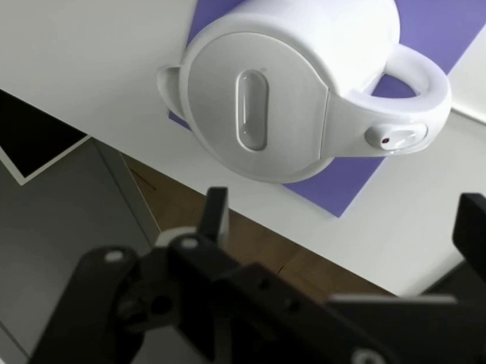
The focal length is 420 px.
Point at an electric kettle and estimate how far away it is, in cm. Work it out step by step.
Position in the image: (268, 88)
Edge pixels: (245, 1), (353, 156)
Span in the image = √((353 - 245)² + (156 - 1)²) = 189 px
Physical span ≈ 12.2 cm
Distance from the camera = focal length · physical span / span in the image = 420 · 12.2 / 189 = 27.1 cm
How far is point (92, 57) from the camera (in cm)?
56.0
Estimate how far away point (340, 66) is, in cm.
26.0
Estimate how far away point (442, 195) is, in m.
0.467
